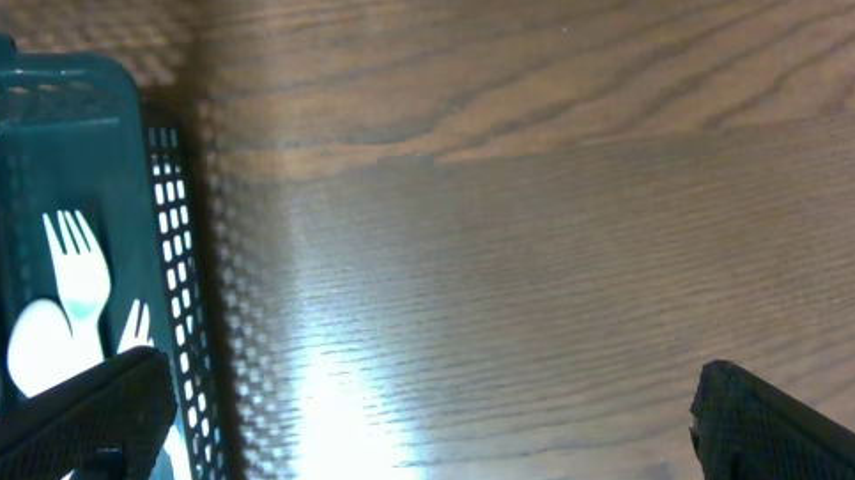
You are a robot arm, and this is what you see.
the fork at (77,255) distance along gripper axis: 0.172 metres
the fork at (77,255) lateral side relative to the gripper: Left
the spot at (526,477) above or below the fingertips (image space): Below
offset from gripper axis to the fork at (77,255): 0.176 metres to the left, 0.077 metres down
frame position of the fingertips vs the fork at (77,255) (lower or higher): Lower
